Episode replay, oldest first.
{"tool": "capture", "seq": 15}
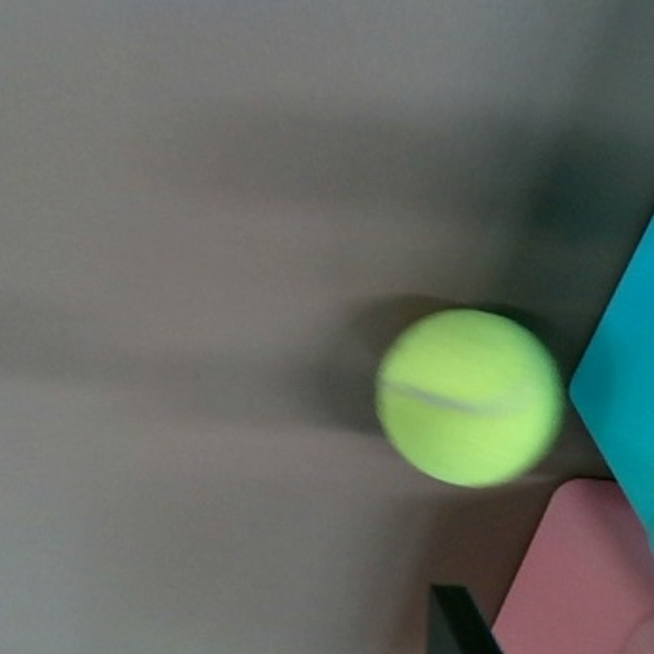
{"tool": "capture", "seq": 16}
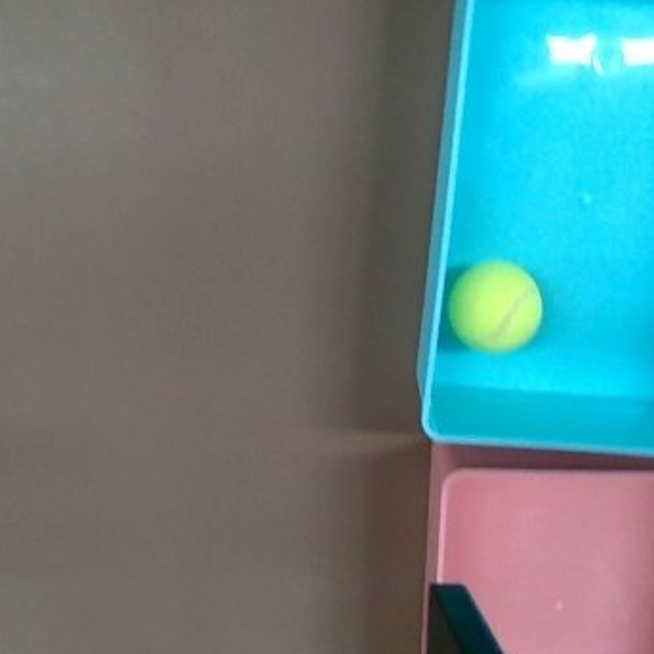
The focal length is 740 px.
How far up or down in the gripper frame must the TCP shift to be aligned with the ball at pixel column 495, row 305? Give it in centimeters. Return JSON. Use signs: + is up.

{"up_cm": 3.8}

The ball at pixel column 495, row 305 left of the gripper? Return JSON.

{"estimate": false}

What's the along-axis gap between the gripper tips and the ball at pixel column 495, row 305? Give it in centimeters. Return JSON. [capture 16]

{"estimate_cm": 32.9}

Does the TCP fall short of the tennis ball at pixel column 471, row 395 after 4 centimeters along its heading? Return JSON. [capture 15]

{"estimate": true}

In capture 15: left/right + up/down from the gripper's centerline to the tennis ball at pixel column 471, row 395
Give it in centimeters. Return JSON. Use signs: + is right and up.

{"right_cm": 8.0, "up_cm": 2.8}

